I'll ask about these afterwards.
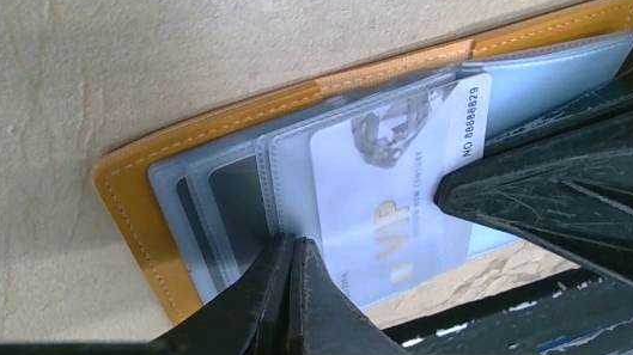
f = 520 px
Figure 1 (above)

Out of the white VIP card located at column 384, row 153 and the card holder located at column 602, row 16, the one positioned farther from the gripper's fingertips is the card holder.
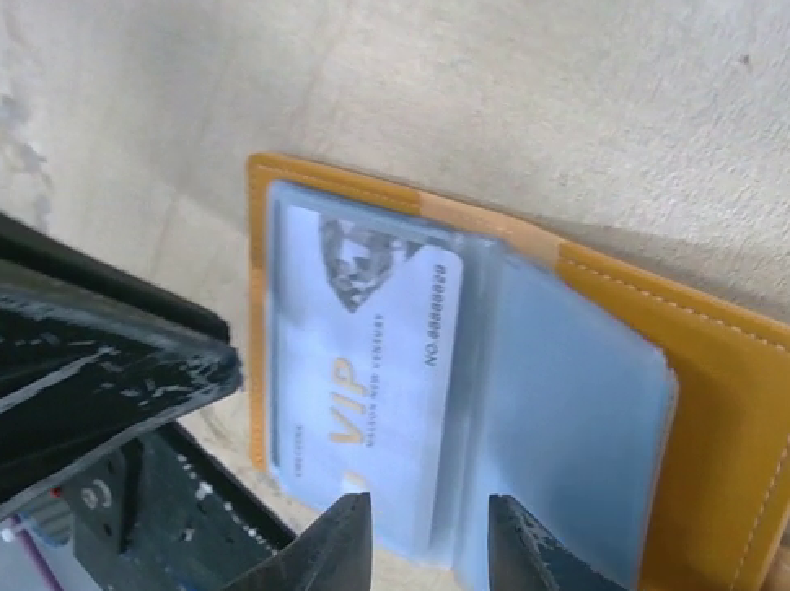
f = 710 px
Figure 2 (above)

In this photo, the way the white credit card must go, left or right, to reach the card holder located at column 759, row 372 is right.
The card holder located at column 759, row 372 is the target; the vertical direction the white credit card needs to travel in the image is down.
